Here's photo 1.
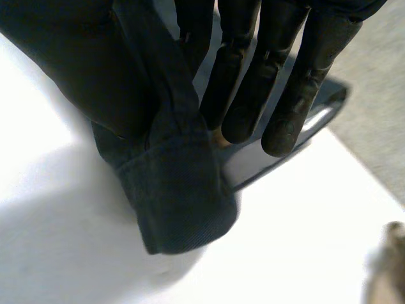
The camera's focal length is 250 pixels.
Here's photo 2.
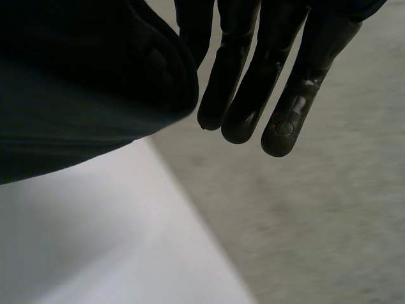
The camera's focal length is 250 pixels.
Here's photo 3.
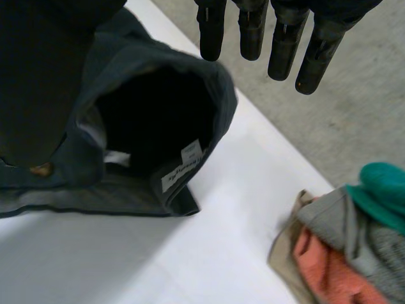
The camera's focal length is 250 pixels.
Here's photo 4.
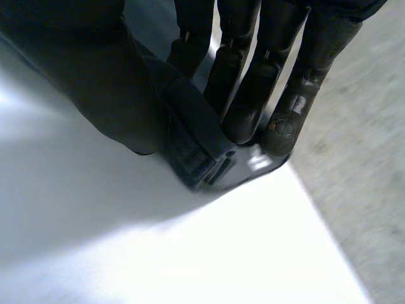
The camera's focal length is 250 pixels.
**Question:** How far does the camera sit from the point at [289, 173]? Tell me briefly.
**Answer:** The camera is 0.507 m from the point at [289, 173].

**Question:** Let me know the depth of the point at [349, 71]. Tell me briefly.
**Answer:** That's 0.491 m.

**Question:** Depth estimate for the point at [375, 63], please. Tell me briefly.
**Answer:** The depth is 0.469 m.

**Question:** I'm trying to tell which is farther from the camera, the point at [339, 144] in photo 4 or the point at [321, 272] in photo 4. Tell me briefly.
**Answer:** Farther: the point at [339, 144] in photo 4

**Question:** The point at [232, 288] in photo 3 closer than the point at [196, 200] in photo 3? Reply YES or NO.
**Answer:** YES

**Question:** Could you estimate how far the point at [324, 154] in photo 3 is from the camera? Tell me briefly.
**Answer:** About 0.654 m from the camera.

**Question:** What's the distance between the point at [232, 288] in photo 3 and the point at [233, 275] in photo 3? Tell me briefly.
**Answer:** Best guess: 0.015 m.

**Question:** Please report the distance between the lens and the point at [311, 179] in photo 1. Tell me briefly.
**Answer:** It's roughly 0.297 m from the lens.

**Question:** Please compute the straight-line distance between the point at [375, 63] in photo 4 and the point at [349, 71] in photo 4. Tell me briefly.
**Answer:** Looks like 0.043 m.

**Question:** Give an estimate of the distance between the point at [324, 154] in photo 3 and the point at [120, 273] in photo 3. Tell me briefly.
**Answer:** It's about 0.603 m.

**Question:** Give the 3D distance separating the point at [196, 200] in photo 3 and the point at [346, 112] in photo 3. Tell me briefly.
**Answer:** 0.489 m

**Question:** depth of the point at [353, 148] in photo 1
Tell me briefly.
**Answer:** Close to 0.553 m.

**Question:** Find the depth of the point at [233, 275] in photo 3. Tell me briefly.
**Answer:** 0.265 m or so.

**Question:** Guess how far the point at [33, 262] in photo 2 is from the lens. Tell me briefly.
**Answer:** Approximately 0.184 m.

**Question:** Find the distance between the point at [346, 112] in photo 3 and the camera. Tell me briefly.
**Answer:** Roughly 0.601 m from the viewpoint.

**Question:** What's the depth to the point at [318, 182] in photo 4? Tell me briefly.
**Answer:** 0.529 m, roughly.

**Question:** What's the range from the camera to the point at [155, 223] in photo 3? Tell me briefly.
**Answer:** Maybe 0.245 m.

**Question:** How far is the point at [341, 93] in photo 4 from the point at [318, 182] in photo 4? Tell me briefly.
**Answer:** roughly 0.186 m

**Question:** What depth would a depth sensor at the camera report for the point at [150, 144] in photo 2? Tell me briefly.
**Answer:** The camera is 0.577 m from the point at [150, 144] in photo 2.

